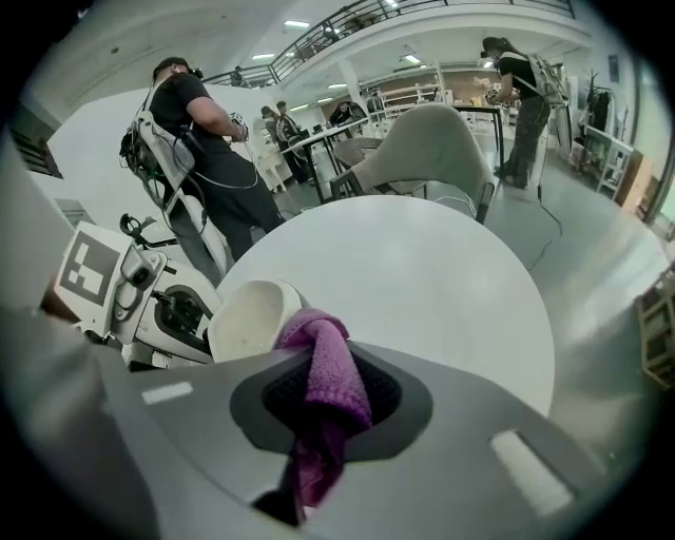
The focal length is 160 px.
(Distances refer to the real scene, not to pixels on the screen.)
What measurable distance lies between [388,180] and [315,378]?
725 mm

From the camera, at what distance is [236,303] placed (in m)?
0.143

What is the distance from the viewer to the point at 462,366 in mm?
98

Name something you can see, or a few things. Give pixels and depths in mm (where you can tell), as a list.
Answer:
- white mug (253, 316)
- round white counter (422, 285): 156 mm
- grey chair (432, 148): 434 mm
- purple cloth (338, 397): 59 mm

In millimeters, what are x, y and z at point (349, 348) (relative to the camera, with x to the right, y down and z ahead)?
(8, 53, 92)

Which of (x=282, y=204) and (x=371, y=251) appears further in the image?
(x=282, y=204)

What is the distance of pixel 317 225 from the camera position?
292 mm

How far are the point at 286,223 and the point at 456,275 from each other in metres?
0.330

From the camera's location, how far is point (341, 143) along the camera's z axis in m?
0.872

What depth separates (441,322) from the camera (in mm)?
127

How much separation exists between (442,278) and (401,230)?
9.1cm

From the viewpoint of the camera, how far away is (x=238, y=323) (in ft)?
0.451

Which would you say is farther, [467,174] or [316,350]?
[467,174]

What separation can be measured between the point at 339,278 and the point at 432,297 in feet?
0.362

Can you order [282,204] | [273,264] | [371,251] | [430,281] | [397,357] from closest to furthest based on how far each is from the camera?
[397,357] → [430,281] → [371,251] → [273,264] → [282,204]

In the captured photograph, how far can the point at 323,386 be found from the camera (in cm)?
6.4

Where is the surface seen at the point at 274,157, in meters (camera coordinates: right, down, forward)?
(-1.297, -2.207, 2.827)

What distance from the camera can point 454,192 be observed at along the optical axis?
4.307 feet
